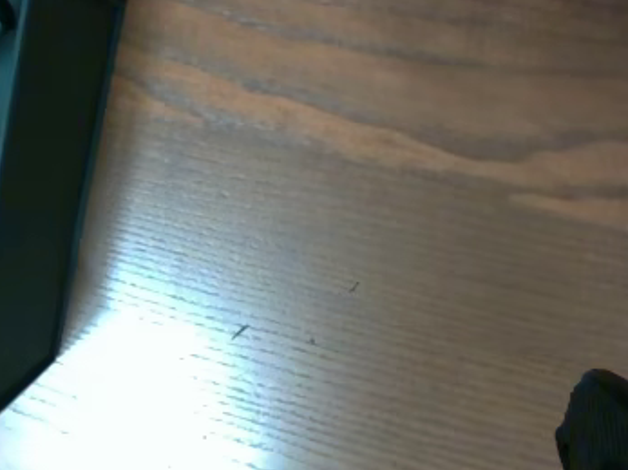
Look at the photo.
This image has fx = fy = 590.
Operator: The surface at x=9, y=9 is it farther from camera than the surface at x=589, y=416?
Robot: yes
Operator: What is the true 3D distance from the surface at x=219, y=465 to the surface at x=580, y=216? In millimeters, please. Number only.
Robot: 203
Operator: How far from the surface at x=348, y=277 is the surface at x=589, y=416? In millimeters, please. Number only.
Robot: 186
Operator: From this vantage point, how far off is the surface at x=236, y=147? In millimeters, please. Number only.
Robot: 266
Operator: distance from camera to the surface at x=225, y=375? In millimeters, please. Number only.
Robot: 286
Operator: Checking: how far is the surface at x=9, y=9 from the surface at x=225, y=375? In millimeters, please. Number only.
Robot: 195
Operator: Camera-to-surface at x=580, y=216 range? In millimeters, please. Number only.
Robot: 271
